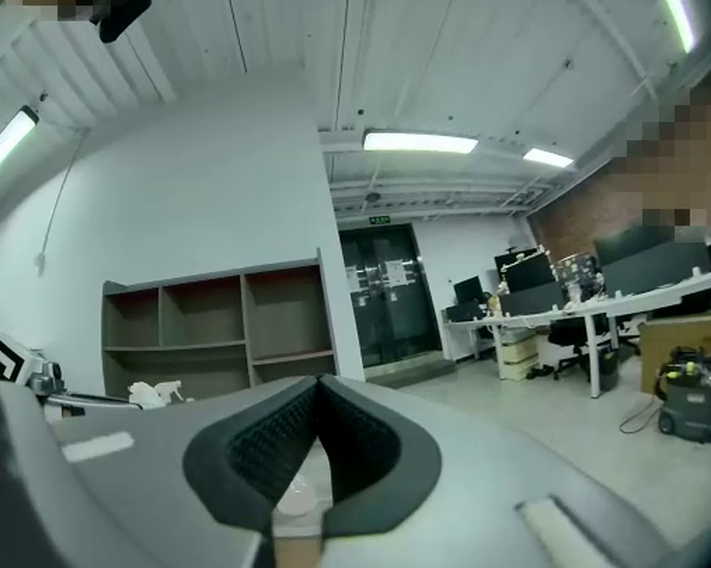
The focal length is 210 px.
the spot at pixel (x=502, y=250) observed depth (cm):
403.3
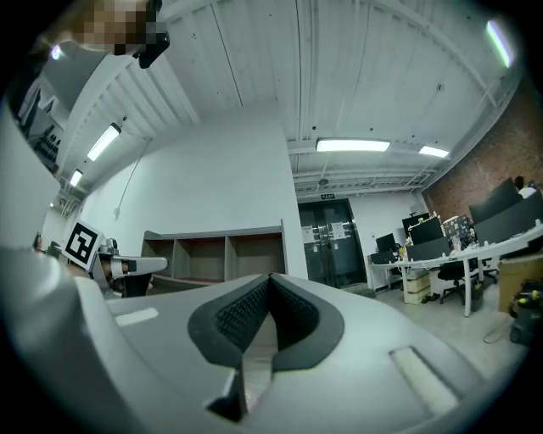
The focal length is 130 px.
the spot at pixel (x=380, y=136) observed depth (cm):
169.9
